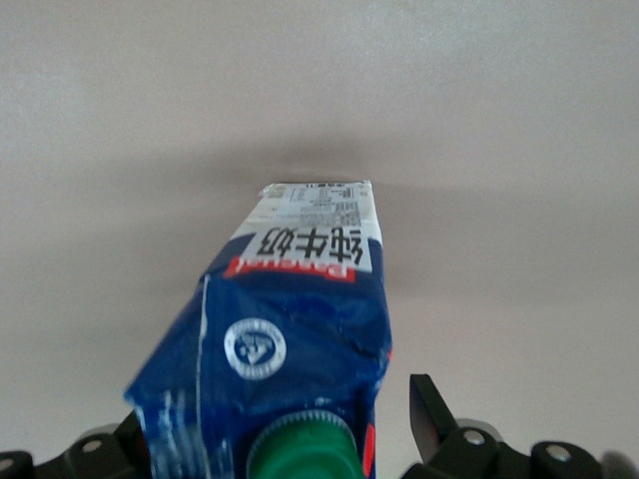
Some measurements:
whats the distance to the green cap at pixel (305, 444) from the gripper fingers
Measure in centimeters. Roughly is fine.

7cm

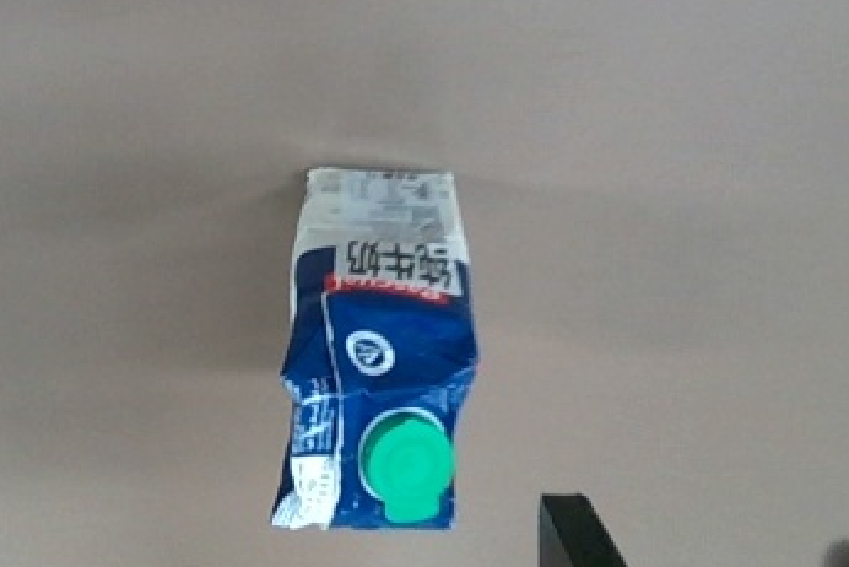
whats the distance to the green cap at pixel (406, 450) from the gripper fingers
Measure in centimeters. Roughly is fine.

17cm

